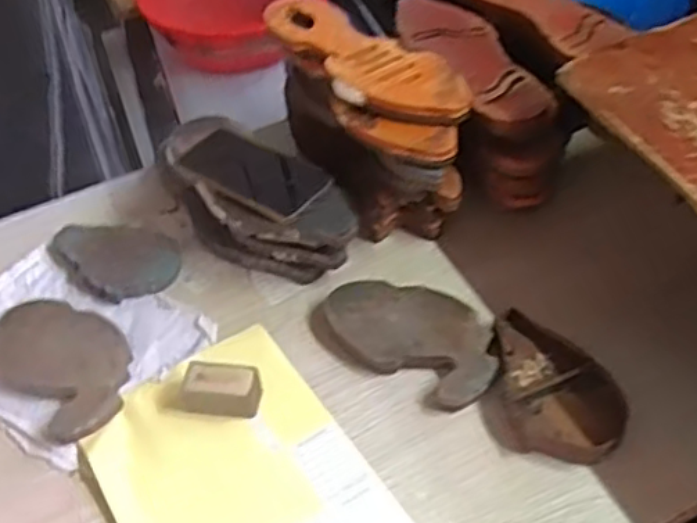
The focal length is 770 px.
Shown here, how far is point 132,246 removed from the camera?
857mm

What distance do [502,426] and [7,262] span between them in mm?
583

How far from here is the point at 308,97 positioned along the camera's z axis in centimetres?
90.3

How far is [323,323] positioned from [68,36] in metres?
0.901

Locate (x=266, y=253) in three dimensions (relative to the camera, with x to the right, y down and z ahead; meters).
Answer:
(-0.086, -0.009, 0.818)

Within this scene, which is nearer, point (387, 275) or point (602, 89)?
point (602, 89)

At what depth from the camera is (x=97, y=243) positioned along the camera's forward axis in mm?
866

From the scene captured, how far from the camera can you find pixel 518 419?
0.678m

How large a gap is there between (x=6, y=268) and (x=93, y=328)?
0.555 feet

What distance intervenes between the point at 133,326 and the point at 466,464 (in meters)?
0.366

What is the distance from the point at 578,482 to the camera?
2.155 feet

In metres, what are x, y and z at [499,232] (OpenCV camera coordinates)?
(0.179, -0.034, 0.910)

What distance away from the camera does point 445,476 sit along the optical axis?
2.209 ft

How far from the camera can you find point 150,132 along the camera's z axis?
154.5 centimetres

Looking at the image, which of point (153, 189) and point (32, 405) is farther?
point (153, 189)

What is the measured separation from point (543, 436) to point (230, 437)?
27.7 centimetres

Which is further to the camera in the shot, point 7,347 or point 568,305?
point 568,305

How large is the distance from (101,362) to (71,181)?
0.401m

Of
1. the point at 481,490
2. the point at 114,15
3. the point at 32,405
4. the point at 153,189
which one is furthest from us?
the point at 114,15

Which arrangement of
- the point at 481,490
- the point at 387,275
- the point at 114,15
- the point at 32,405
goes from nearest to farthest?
the point at 481,490 → the point at 32,405 → the point at 387,275 → the point at 114,15

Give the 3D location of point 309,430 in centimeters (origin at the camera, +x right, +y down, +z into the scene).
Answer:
(-3.5, 15.4, 70.8)

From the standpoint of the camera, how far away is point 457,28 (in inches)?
36.92

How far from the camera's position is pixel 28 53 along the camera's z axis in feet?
5.317
